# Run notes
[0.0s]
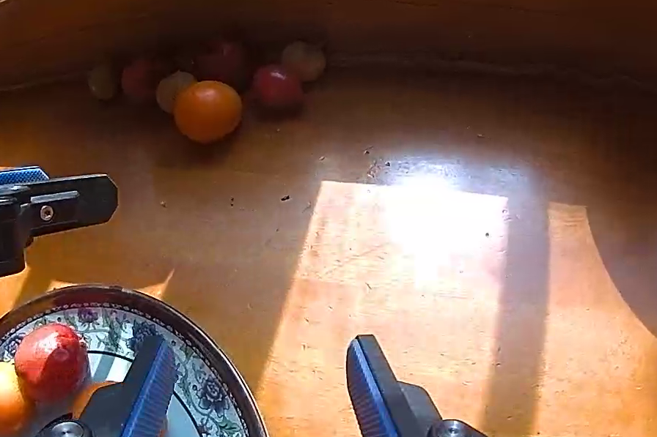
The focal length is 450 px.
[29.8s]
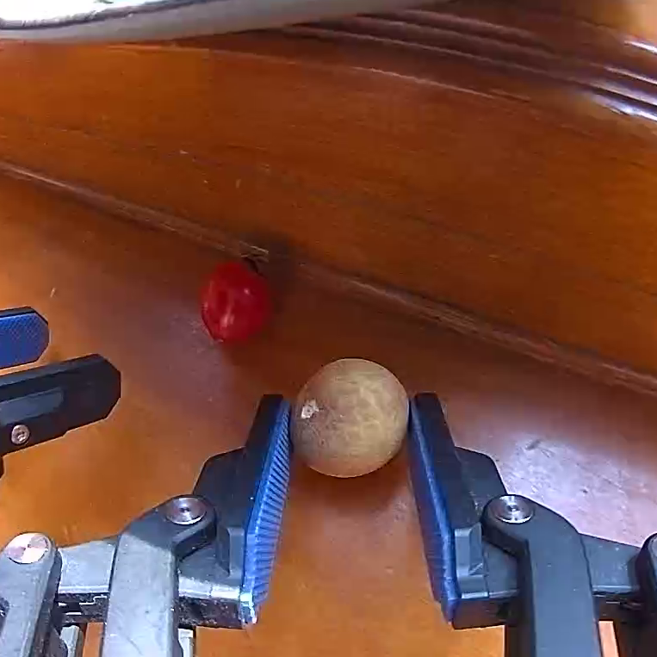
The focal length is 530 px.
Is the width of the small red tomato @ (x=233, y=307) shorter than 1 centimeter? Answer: no
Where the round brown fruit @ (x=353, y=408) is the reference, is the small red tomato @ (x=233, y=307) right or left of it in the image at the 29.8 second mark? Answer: left
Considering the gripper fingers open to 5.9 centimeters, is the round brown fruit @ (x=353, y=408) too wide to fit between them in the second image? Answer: no
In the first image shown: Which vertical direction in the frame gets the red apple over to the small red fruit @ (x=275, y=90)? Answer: up
